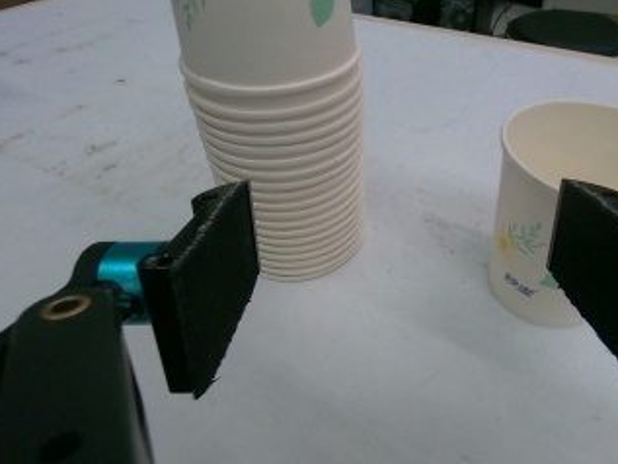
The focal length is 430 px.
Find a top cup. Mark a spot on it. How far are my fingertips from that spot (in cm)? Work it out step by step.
Where the fingertips would meet: at (403, 254), depth ≈ 11.2 cm
Top cup: at (262, 41), depth ≈ 13.7 cm
Forward = object depth - fingertip depth = 13.7 - 11.2 = 2.5 cm
Right of the fingertips ≈ -4.4 cm
Down from the fingertips ≈ -6.7 cm
Distance = √(forward² + right² + down²) = √(2.5² + (-4.4)² + (-6.7)²) = 8.4 cm
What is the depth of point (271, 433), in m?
0.161
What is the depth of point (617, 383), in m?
0.174
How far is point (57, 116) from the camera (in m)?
0.338
